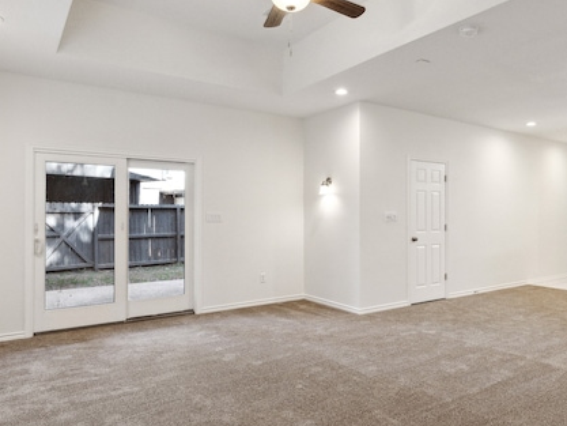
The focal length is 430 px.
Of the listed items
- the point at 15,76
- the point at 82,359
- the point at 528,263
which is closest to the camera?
the point at 82,359

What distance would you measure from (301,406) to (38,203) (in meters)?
3.50

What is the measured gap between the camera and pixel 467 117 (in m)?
6.03

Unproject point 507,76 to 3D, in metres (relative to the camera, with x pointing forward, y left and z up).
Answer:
(4.23, -2.30, 1.39)

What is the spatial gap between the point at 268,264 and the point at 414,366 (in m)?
2.91

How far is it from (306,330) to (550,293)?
4.23 metres

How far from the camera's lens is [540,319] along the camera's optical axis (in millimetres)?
4812

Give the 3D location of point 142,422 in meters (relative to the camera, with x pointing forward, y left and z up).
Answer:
(2.63, 0.83, -1.25)

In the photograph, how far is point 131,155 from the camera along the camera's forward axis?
16.6ft

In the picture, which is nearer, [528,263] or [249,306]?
[249,306]

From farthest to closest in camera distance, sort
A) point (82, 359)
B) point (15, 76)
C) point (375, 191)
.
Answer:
point (375, 191)
point (15, 76)
point (82, 359)

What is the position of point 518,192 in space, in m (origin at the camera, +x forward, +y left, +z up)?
(7.06, -4.03, 0.35)

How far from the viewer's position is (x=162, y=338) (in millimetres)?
4385

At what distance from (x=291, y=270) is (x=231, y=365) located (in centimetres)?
269

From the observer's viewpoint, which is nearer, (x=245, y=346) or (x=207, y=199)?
(x=245, y=346)

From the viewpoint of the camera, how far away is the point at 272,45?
16.4ft

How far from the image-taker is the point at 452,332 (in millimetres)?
4325

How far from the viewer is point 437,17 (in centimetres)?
320

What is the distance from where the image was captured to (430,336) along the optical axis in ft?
13.8

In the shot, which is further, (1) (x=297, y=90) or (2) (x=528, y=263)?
(2) (x=528, y=263)

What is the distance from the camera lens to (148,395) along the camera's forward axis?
3.02 m

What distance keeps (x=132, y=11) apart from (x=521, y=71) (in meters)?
3.82

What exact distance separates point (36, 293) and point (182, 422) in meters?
2.82
